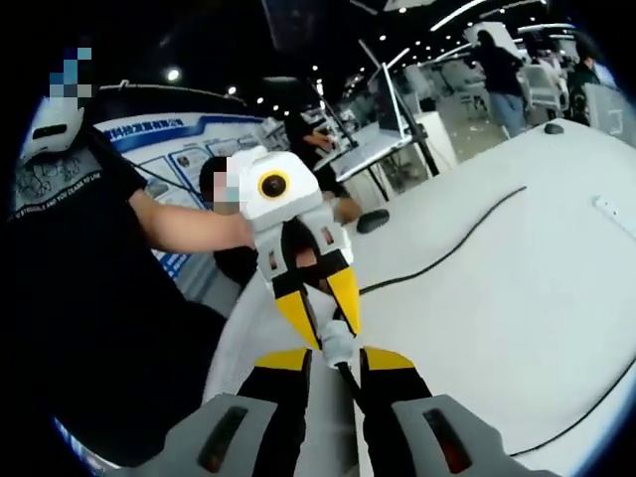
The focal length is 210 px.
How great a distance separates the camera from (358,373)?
0.883 feet

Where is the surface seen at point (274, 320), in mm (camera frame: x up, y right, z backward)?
(-128, -91, -344)

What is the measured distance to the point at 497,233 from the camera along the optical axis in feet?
0.961

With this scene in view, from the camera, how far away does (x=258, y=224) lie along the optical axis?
0.643 feet

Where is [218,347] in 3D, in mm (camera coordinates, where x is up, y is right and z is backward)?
(-147, -159, -253)

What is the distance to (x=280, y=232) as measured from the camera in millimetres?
201

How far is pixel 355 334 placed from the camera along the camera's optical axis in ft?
0.432

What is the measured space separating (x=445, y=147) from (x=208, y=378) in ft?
7.083

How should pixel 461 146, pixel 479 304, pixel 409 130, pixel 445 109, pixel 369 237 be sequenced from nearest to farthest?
pixel 479 304 < pixel 369 237 < pixel 409 130 < pixel 461 146 < pixel 445 109

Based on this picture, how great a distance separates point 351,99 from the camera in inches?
149.73

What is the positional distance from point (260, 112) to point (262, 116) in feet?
0.331

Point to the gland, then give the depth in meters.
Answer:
[336,344], 0.108 meters

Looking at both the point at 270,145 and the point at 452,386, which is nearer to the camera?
the point at 452,386

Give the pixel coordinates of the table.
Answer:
(518, 277)

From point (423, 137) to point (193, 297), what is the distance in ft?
5.367

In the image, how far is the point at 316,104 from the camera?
1360mm

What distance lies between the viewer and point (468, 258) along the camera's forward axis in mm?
301

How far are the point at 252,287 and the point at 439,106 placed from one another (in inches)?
206.24

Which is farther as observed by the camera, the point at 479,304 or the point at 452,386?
the point at 479,304
